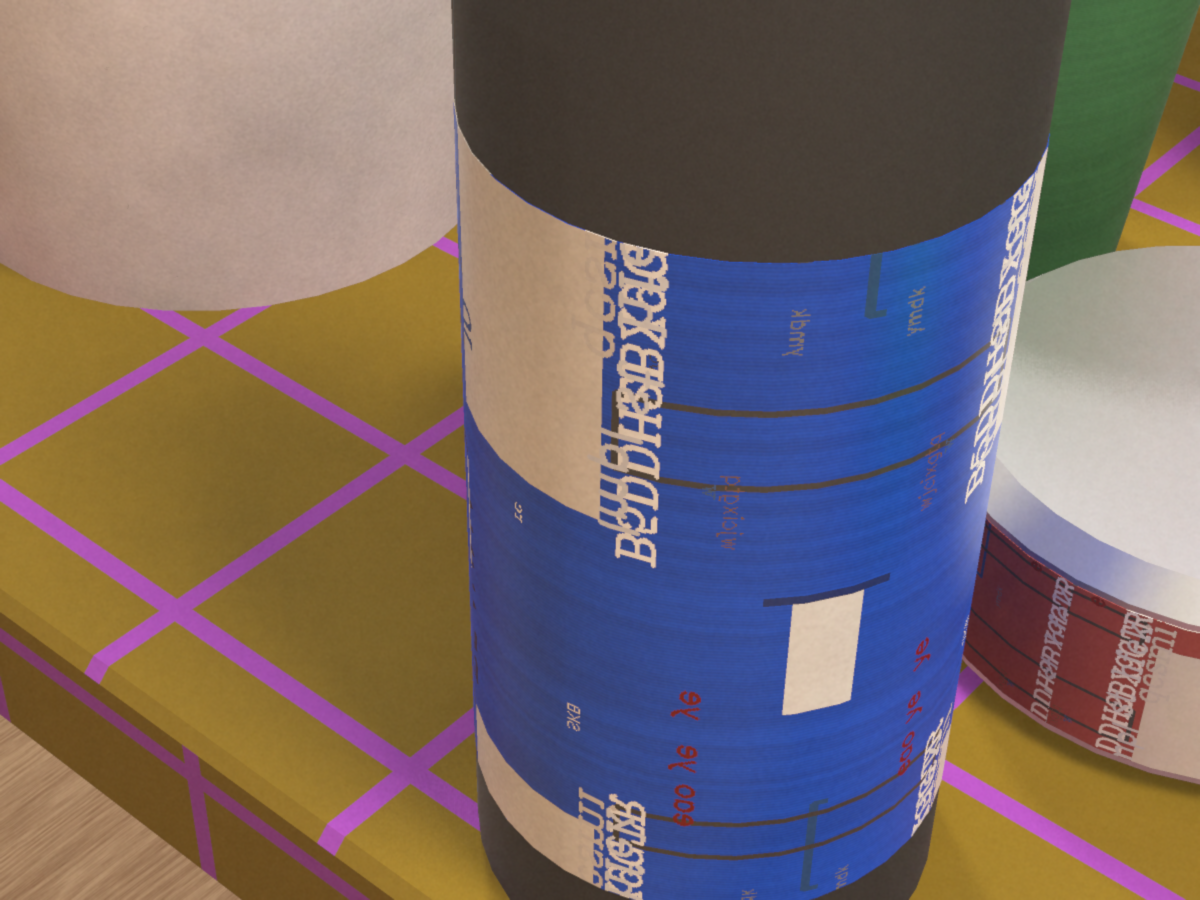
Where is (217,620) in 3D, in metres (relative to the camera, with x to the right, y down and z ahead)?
(-0.055, 0.024, 0.308)

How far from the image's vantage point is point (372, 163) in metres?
0.356

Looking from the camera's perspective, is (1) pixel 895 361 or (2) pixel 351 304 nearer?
(1) pixel 895 361

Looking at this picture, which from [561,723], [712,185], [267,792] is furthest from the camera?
[267,792]

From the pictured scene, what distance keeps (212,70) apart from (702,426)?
0.153m

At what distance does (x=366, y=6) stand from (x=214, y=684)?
0.107 metres

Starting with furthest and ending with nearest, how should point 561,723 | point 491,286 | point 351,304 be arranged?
point 351,304
point 561,723
point 491,286

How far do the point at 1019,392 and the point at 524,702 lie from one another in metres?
0.091

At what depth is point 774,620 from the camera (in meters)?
0.221

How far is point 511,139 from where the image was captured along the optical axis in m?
0.198

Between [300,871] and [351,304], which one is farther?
[351,304]

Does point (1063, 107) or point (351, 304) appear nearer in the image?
point (1063, 107)

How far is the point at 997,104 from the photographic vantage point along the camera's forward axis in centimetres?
19.1

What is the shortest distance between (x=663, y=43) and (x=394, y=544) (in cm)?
15.2

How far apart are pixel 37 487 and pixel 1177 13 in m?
0.189

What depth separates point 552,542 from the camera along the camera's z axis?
0.224 meters

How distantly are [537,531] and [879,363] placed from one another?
4.3cm

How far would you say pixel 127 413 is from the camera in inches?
13.58

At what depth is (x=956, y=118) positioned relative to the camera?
0.619 ft

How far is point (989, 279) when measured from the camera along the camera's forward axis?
8.12 inches

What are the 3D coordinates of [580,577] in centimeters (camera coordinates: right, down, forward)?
(-0.2, 1.3, 22.4)

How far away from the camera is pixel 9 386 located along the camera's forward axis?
350 millimetres

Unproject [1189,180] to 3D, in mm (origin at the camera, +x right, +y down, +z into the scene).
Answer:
(110, -50, 404)
